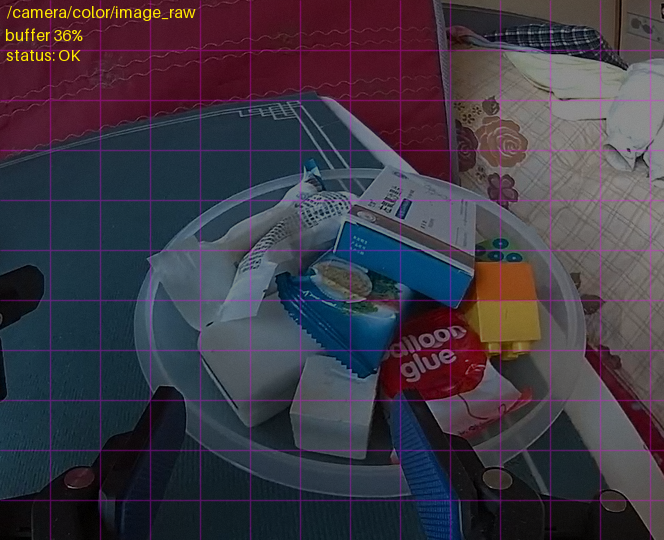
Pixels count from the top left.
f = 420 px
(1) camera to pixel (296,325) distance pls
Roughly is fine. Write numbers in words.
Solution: eighteen centimetres
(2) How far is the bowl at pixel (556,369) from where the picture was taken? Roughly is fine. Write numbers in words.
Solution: sixteen centimetres
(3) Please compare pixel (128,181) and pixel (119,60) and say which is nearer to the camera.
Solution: pixel (128,181)
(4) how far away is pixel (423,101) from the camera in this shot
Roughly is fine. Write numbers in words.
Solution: seventy-six centimetres
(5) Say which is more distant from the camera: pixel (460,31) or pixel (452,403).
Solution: pixel (460,31)
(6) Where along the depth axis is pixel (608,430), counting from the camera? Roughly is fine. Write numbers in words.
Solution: seventeen centimetres
